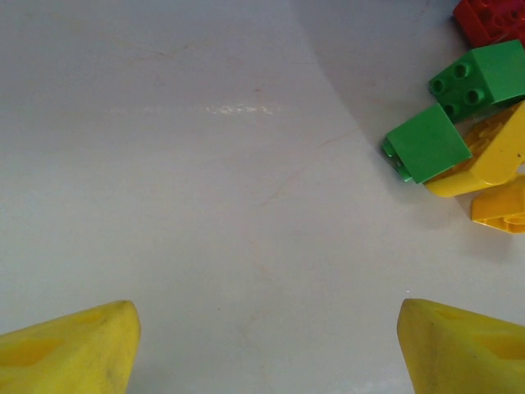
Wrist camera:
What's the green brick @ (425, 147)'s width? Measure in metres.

0.035 metres

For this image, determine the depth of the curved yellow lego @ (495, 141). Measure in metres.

0.162 metres

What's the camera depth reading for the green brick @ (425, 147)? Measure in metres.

0.164 metres

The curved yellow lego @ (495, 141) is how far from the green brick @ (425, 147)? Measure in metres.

0.035 metres

